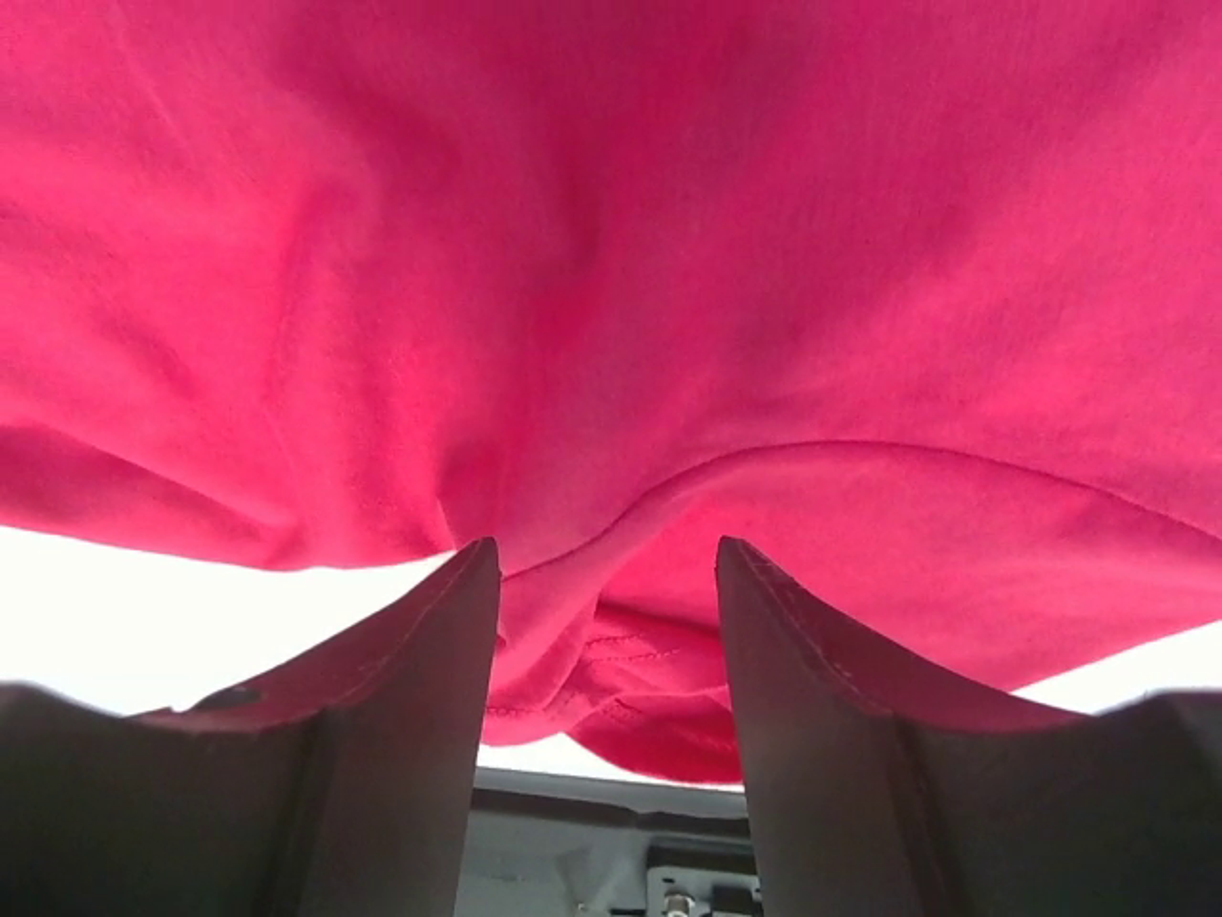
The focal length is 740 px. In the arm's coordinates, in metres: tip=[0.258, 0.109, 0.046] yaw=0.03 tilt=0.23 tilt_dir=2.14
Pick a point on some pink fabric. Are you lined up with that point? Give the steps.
Pink fabric: at (604, 287)
Going straight down, the gripper lands at: (608, 518)
Gap right in the image ≈ -0.003 m
Gap up in the image ≈ 0.047 m
Image right, in the arm's axes = (cos(yaw), sin(yaw)) = (cos(0.03), sin(0.03)) = (1.000, 0.030)
Image up, in the arm's axes = (-sin(yaw), cos(yaw)) = (-0.030, 1.000)
Move = gap right · image right + gap up · image up = -0.003 · (1.000, 0.030) + 0.047 · (-0.030, 1.000) = (-0.004, 0.047) m
Target = tip + move = (0.258, 0.109) + (-0.004, 0.047) = (0.254, 0.156) m
Length of the move = √((-0.004)² + 0.047²) = 0.047 m
Lined up (within 0.02 m)? 0.047 ≥ 0.02, so no
